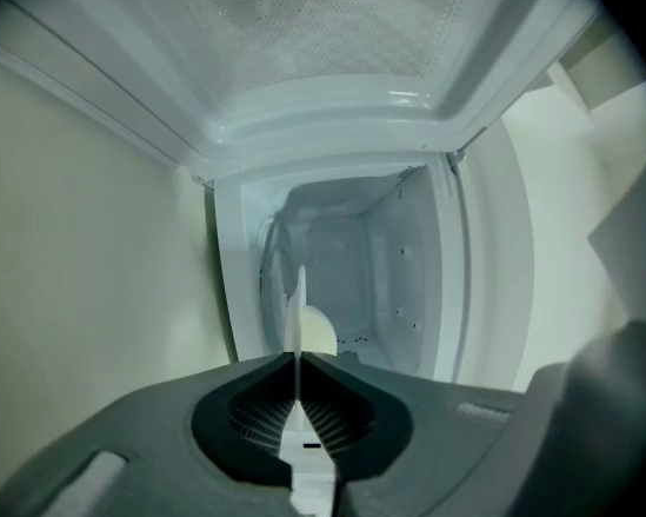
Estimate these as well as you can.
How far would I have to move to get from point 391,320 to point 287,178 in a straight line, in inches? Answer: They're about 12.1 inches apart.
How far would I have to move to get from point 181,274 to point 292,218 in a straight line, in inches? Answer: They're about 10.7 inches apart.
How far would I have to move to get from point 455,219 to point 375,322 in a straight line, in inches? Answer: They're about 11.8 inches apart.
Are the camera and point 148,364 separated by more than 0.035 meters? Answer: yes
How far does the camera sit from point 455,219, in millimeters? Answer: About 149 millimeters from the camera.
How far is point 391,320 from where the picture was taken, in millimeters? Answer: It's 326 millimeters away.
